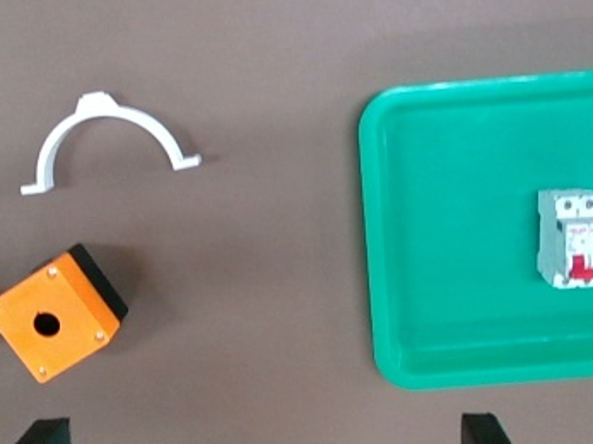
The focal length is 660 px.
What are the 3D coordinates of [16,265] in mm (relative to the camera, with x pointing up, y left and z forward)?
(-38, 247, 590)

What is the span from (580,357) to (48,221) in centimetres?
47.7

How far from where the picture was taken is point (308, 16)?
20.85 inches

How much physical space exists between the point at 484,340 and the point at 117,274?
0.333 metres

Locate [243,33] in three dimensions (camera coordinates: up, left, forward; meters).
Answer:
(0.155, 0.043, 0.534)

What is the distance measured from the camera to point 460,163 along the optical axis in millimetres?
557

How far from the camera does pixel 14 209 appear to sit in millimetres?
577

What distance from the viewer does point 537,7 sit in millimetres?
523

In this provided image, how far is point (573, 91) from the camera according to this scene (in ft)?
1.739

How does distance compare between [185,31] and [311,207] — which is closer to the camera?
[185,31]

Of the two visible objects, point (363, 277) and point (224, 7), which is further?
point (363, 277)

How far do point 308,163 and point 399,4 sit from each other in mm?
150

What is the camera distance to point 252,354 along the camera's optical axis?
607 mm

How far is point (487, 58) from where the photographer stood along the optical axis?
0.535 m

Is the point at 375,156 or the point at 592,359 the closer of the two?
the point at 375,156

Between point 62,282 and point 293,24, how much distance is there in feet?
0.905

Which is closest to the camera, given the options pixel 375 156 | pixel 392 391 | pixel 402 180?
pixel 375 156

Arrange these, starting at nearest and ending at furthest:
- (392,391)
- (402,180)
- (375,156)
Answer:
1. (375,156)
2. (402,180)
3. (392,391)

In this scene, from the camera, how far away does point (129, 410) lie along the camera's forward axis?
2.047 feet

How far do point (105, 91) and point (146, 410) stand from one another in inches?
11.57

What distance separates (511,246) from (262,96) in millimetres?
252

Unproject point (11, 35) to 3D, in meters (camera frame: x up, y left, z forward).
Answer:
(0.154, 0.235, 0.539)

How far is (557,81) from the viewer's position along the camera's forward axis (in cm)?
51.4
